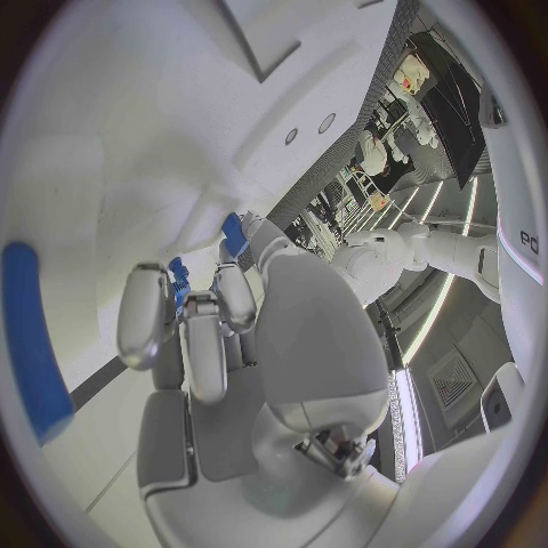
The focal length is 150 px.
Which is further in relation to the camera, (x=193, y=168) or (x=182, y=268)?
(x=182, y=268)

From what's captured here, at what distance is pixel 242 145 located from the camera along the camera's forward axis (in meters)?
0.080

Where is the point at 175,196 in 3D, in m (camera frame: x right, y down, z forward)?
(-0.051, -0.034, 0.072)

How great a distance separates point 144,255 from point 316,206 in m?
0.756

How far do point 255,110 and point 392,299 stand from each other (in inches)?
159.14

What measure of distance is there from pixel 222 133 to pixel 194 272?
0.153 metres

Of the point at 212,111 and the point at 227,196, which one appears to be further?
the point at 227,196

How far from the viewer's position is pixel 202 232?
12.4 cm

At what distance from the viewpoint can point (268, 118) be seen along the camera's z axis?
2.88 inches

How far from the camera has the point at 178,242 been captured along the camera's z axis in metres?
0.108

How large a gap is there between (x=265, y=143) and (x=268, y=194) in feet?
0.263

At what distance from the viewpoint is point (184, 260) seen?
5.49 inches

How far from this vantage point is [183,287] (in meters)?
0.129

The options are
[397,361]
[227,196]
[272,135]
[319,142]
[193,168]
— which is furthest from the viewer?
[397,361]

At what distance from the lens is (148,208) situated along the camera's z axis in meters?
0.062

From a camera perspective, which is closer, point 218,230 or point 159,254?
point 159,254

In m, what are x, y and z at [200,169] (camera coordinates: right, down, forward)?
(-0.037, -0.045, 0.072)

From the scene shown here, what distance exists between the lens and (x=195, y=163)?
66mm

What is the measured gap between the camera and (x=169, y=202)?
0.072 metres

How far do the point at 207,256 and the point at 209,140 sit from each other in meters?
0.131

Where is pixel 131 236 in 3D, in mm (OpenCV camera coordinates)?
(-75, -16, 64)

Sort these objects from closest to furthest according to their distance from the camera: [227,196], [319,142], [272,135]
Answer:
[272,135]
[227,196]
[319,142]

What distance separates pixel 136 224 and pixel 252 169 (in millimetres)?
85
